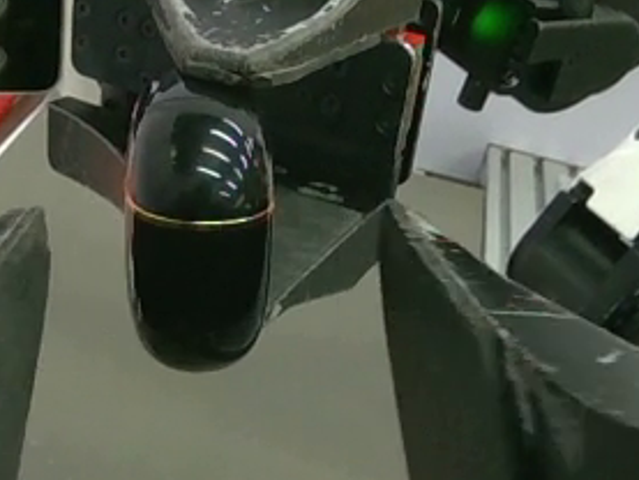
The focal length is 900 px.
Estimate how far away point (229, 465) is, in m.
0.50
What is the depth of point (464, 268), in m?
0.12
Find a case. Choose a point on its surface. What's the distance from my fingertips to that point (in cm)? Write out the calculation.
Where the fingertips would meet: at (208, 230), depth ≈ 14.9 cm
Case: at (197, 252), depth ≈ 12.9 cm
Forward = object depth − fingertip depth = 12.9 − 14.9 = -2.0 cm
Right of the fingertips ≈ -0.2 cm
Down from the fingertips ≈ 0.1 cm
Distance = √(forward² + right² + down²) = √((-2.0)² + (-0.2)² + 0.1²) = 2.0 cm
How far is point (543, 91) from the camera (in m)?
0.32
